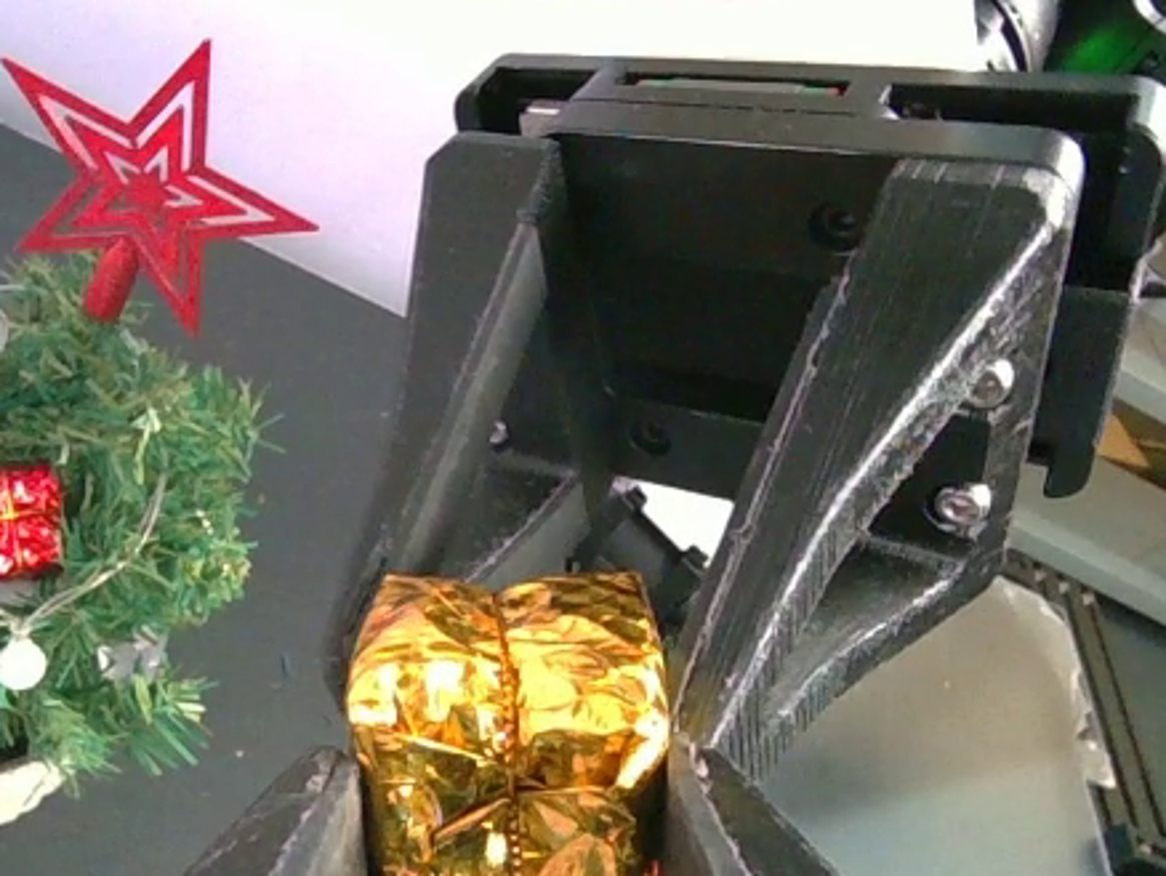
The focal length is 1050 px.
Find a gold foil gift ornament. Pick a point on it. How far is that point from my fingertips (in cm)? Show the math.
Where the fingertips would meet: pixel (518, 804), depth ≈ 9.6 cm
Gold foil gift ornament: pixel (504, 712), depth ≈ 9.1 cm
Forward = object depth − fingertip depth = 9.1 − 9.6 = -0.5 cm
Right of the fingertips ≈ -0.1 cm
Down from the fingertips ≈ -1.0 cm
Distance = √(forward² + right² + down²) = √((-0.5)² + (-0.1)² + (-1.0)²) = 1.1 cm
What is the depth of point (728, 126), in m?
0.14
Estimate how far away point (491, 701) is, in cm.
9.2
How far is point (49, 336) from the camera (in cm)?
32.1
